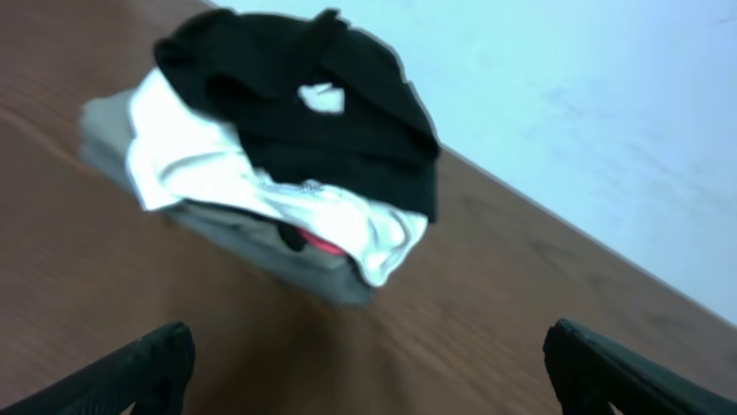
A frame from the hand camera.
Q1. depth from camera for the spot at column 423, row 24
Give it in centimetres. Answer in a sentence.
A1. The spot at column 423, row 24 appears at a camera distance of 48.9 centimetres.

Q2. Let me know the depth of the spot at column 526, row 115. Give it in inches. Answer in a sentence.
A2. The spot at column 526, row 115 lies at roughly 20.2 inches from the camera.

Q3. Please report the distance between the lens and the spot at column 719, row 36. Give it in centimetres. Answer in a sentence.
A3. The spot at column 719, row 36 lies at roughly 40.1 centimetres from the camera.

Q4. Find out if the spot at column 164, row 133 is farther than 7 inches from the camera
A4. yep

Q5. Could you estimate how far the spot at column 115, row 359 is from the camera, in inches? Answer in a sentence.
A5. Along the camera's viewing axis, the spot at column 115, row 359 is 2.8 inches out.

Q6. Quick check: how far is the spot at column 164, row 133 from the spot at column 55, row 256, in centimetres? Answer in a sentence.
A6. A straight line from the spot at column 164, row 133 to the spot at column 55, row 256 would be 11.6 centimetres long.

